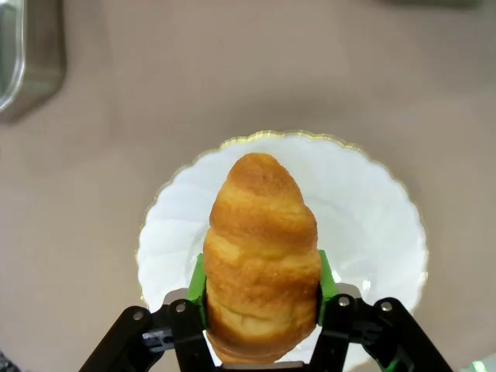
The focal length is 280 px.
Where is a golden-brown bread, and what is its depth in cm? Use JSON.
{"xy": [263, 248], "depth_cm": 10.7}
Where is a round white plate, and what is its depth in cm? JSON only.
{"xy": [372, 225], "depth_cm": 17.5}
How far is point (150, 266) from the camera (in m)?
0.202
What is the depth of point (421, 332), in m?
0.081
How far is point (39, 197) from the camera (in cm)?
21.6
